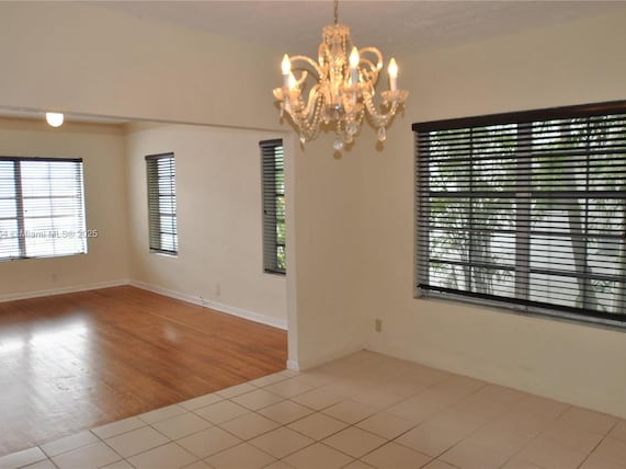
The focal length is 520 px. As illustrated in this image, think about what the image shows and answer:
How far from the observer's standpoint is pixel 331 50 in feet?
7.62

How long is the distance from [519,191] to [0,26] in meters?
3.44

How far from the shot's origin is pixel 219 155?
6.34 m

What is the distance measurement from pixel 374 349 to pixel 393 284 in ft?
2.20

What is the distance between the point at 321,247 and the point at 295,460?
198 centimetres

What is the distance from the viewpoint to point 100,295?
24.9 ft

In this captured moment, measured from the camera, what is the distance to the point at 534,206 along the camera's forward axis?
380cm

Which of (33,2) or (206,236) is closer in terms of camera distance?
(33,2)

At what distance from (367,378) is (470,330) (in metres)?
0.91

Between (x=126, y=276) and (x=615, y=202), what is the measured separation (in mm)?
7039

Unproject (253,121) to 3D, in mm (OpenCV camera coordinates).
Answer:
(-455, -871, 4000)

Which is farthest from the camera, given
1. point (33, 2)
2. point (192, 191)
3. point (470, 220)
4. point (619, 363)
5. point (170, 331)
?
point (192, 191)

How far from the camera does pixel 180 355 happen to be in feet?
16.0

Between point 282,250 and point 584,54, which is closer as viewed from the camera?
point 584,54

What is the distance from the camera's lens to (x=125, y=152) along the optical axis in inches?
322

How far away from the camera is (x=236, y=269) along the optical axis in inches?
247

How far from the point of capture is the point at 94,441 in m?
3.20

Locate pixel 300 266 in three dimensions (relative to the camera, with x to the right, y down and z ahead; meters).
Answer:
(-0.10, 0.27, 4.41)

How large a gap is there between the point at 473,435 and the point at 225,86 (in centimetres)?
291

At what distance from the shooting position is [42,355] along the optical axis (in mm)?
4929

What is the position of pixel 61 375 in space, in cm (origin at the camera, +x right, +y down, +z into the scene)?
(-212, 119, 439)

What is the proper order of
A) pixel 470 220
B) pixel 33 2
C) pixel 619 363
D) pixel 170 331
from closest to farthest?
1. pixel 33 2
2. pixel 619 363
3. pixel 470 220
4. pixel 170 331

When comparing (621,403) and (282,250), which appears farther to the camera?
(282,250)
